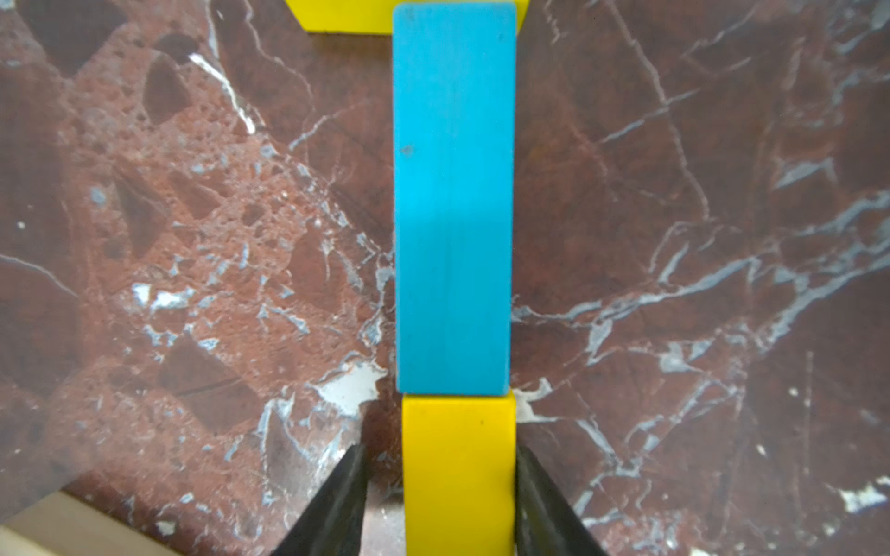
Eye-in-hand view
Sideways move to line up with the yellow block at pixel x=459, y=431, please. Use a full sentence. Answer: The left/right gap between the gripper fingers and the yellow block at pixel x=459, y=431 measures 5 mm right.
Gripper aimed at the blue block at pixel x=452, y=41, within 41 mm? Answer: Nope
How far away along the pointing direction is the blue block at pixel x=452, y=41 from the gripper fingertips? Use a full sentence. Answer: To be level with the blue block at pixel x=452, y=41, the gripper must still advance 27 mm.
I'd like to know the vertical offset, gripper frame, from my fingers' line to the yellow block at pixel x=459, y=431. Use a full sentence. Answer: In the wrist camera image, the vertical offset of the yellow block at pixel x=459, y=431 from the gripper's pointing line is 18 mm up.
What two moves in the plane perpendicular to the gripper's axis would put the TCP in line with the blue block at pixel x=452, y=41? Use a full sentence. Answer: To line the gripper up with the blue block at pixel x=452, y=41 in its own frame, it should move 3 mm right and 102 mm up.
